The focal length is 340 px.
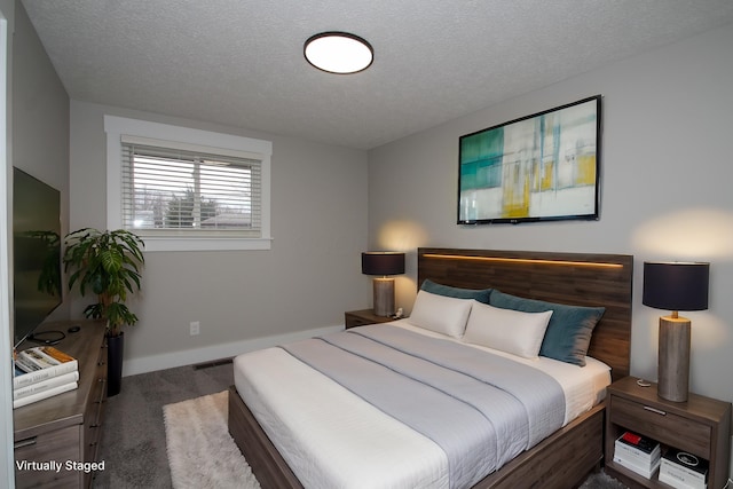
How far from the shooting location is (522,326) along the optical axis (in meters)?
2.39

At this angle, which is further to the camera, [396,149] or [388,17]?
[396,149]

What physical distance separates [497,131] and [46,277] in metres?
3.53

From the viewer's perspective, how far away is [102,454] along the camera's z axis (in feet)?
7.11

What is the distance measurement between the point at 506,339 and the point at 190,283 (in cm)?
313

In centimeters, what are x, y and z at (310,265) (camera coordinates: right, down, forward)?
(-72, 27, 446)

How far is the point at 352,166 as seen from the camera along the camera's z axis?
475 centimetres

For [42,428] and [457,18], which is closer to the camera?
[42,428]

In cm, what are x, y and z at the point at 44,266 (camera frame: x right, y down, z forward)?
(-189, 13, 202)

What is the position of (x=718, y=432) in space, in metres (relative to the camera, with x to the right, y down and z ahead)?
(1.75, 0.93, 1.71)

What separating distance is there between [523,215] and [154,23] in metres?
2.95

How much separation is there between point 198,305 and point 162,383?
82cm

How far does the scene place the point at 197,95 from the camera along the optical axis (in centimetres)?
298

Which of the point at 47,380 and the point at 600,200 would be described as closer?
the point at 47,380

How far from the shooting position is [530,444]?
1.72 meters

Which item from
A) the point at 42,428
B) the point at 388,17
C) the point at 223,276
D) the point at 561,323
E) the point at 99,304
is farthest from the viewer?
the point at 223,276

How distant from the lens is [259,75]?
2.60 meters

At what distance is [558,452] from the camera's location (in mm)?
1822

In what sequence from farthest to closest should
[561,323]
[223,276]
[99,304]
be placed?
1. [223,276]
2. [99,304]
3. [561,323]

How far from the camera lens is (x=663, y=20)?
193 centimetres

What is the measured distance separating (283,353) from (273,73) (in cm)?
206

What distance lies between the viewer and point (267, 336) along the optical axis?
4.14m

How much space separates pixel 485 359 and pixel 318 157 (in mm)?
3219
